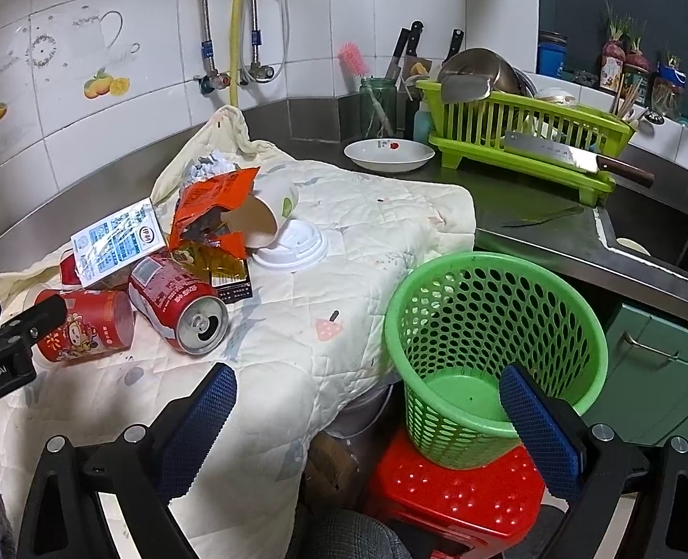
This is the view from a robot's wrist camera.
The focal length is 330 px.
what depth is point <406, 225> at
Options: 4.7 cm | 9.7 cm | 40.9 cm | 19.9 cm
40.9 cm
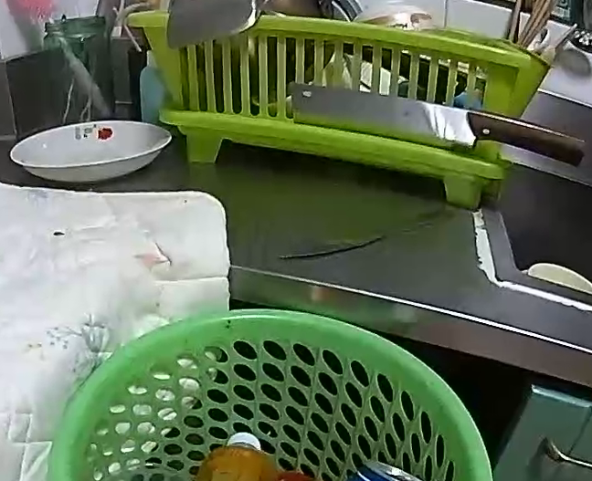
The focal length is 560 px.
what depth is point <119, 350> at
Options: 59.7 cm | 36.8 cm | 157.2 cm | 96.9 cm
36.8 cm
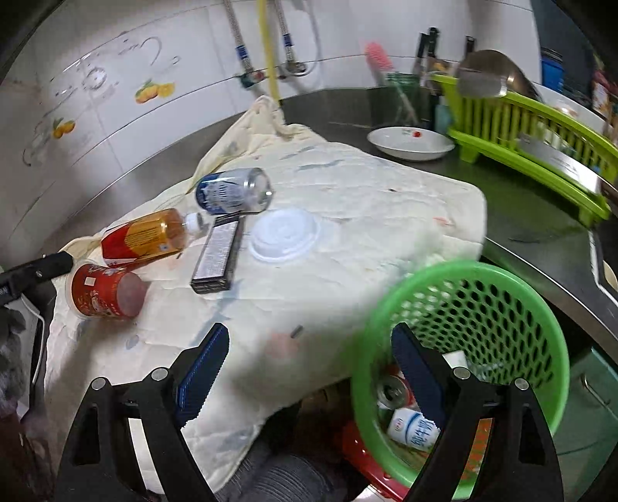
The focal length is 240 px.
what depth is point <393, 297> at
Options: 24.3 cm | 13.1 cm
24.3 cm
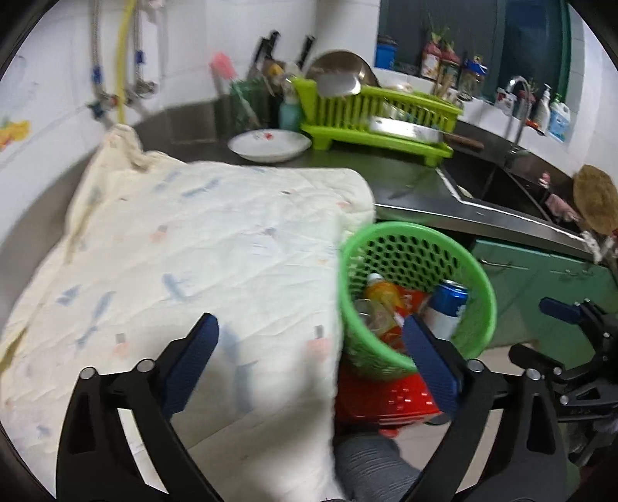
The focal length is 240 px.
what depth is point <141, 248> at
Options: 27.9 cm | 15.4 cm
27.9 cm
